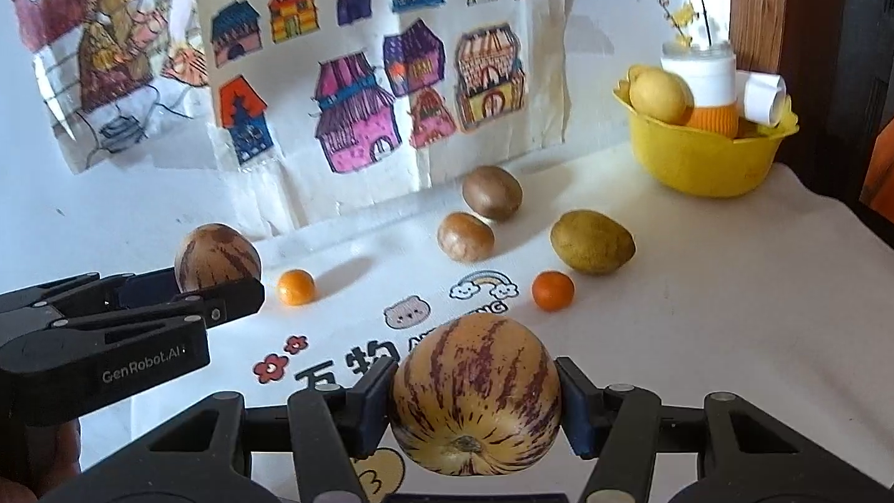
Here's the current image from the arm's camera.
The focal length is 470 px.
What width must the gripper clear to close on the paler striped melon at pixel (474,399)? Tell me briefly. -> 44mm or so.
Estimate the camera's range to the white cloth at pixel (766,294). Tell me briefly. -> Roughly 356mm from the viewpoint.
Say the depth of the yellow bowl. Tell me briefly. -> Looks like 427mm.
